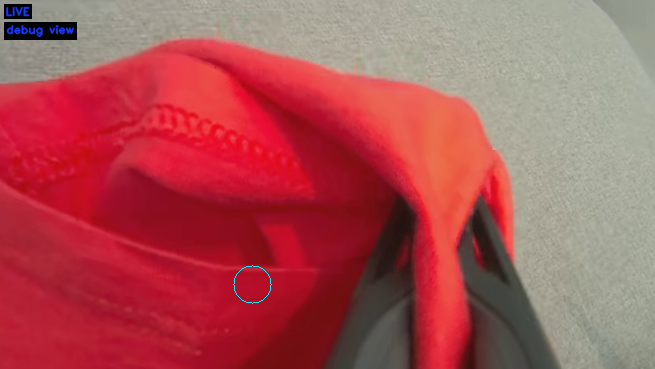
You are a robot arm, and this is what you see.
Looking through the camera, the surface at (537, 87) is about 0.44 meters away.
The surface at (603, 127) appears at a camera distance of 0.47 meters.
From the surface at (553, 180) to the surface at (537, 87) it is 0.09 meters.
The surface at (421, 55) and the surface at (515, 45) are 0.12 meters apart.
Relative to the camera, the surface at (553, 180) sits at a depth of 0.40 meters.
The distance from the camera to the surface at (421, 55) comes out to 0.38 meters.
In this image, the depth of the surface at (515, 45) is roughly 0.45 meters.
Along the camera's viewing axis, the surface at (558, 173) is 0.40 meters out.
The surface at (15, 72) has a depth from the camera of 0.25 meters.
